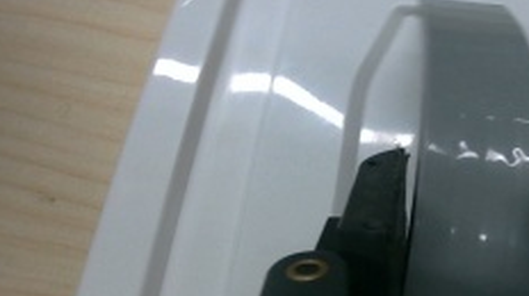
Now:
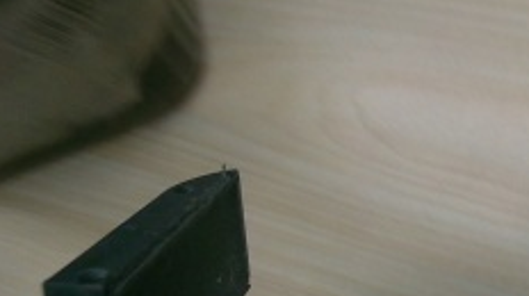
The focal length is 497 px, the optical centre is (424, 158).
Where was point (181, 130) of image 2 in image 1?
out of view
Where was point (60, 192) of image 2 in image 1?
out of view
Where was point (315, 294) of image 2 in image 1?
out of view
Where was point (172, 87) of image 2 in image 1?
out of view
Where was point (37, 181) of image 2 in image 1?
out of view
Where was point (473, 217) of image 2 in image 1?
out of view
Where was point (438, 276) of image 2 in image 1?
out of view
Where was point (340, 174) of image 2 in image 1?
out of view
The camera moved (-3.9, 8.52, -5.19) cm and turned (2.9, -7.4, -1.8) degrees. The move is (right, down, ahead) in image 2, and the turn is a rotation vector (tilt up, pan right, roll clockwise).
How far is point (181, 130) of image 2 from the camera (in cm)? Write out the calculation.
In image 1: out of view, so can't triangulate
Depth ≈ 18.2 cm
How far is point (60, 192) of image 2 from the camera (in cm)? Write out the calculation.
In image 1: out of view, so can't triangulate
Depth ≈ 17.6 cm
